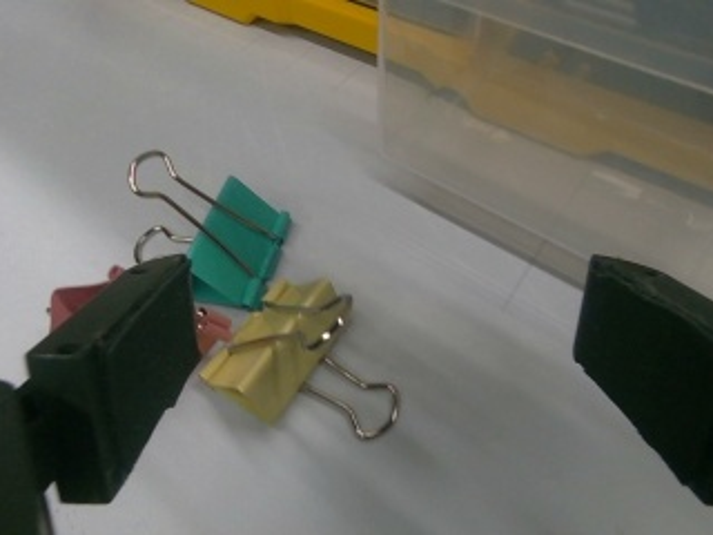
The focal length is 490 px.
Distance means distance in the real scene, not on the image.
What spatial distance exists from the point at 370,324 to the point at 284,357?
0.037 meters

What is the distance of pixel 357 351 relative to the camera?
156 mm

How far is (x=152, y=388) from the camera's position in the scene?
0.248 ft

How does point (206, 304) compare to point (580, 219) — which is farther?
point (580, 219)

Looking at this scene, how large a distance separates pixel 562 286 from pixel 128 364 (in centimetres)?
14.5

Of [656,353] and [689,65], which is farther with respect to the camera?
[689,65]

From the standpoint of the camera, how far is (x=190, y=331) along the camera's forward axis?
0.089 meters

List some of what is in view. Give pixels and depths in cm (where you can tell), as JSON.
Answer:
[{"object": "green binder clip", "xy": [237, 244], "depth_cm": 16.2}, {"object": "red binder clip", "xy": [61, 308]}, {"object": "yellow binder clip", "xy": [279, 355], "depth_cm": 13.4}]

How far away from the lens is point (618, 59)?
175 mm

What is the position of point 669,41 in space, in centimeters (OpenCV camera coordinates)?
(10.5, -7.6, 16.3)

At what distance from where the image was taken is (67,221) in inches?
7.34

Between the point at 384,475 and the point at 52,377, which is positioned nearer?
the point at 52,377

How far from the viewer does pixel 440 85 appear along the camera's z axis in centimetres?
22.2

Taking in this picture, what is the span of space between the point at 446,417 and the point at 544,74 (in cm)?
13.7

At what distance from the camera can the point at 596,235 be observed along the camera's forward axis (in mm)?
182

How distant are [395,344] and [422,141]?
0.326ft

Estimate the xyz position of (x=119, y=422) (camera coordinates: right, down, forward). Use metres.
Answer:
(-0.033, 0.021, 0.065)

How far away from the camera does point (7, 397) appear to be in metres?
0.057
